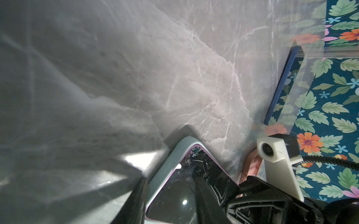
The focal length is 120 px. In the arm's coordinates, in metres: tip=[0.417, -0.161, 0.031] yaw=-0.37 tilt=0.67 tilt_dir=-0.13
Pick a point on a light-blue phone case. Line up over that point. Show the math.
Light-blue phone case: at (173, 161)
Going straight down, the gripper lands at: (167, 181)
Offset right in the image ~ 0.008 m
Offset up in the image ~ 0.013 m
Image right, in the arm's axes = (cos(yaw), sin(yaw)) = (cos(-0.37), sin(-0.37)) = (0.932, -0.362)
Image up, in the arm's axes = (-sin(yaw), cos(yaw)) = (0.362, 0.932)
Move = offset right * image right + offset up * image up = 0.008 * (0.932, -0.362) + 0.013 * (0.362, 0.932) = (0.012, 0.009) m
Goal = tip + move = (0.417, -0.161) + (0.012, 0.009) = (0.429, -0.152) m
Length of the move = sqrt(0.012**2 + 0.009**2) = 0.015 m
Lined up to begin with (within 0.02 m)? 0.015 < 0.02, so yes
